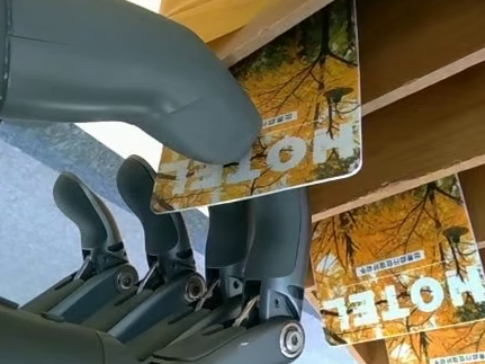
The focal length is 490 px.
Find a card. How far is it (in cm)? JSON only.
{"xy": [396, 257], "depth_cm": 14.9}
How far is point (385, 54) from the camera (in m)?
0.119
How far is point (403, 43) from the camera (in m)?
0.116
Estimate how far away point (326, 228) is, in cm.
16.5
